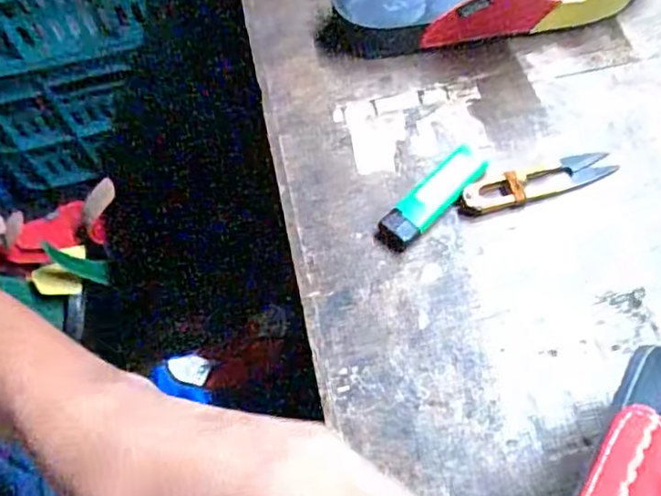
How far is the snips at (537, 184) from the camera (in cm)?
38.6
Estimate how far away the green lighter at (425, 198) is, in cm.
38.2
